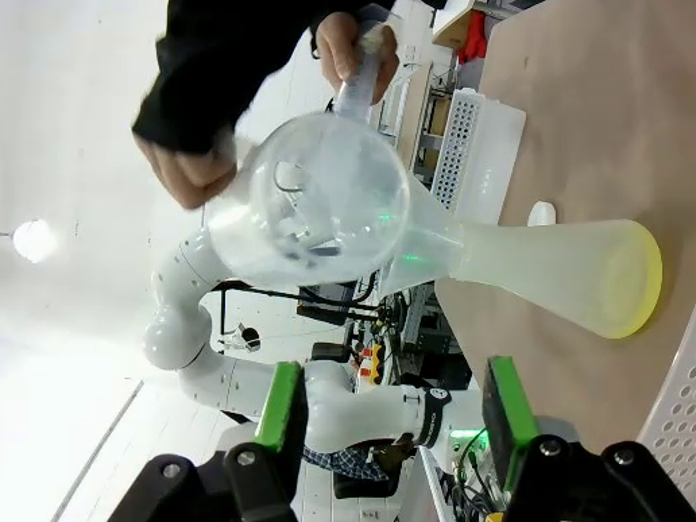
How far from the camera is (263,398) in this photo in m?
0.921

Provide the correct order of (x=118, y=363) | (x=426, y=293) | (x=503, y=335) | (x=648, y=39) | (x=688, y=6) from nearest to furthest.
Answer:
(x=688, y=6), (x=648, y=39), (x=503, y=335), (x=426, y=293), (x=118, y=363)

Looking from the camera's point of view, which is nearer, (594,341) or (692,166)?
(692,166)

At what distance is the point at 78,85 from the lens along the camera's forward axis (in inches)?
151.50

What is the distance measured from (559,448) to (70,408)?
3.874 meters

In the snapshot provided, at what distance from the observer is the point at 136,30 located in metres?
3.742

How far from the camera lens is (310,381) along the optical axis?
0.963 m

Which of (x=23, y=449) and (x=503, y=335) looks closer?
(x=503, y=335)

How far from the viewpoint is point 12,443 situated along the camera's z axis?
103.99 inches

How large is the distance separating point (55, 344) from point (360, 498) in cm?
291.6

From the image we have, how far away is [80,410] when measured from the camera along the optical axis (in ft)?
10.407

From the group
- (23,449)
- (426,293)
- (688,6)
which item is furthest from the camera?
(23,449)

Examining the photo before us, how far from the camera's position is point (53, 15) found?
3608 mm

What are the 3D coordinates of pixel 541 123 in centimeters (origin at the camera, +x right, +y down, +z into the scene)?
(26.6, -19.1, 62.2)

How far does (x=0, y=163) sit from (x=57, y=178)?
2.400ft

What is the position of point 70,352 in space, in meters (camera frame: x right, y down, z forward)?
(-2.424, 0.798, 3.750)

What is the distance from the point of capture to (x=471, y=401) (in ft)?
3.096

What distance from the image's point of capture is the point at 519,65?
0.730 meters

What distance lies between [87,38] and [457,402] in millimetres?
4472

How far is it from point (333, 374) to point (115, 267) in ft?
13.537

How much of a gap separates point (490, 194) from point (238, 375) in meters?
0.574

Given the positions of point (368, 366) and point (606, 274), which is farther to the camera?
point (368, 366)

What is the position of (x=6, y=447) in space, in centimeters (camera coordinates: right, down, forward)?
(-235.0, 126.4, 258.8)
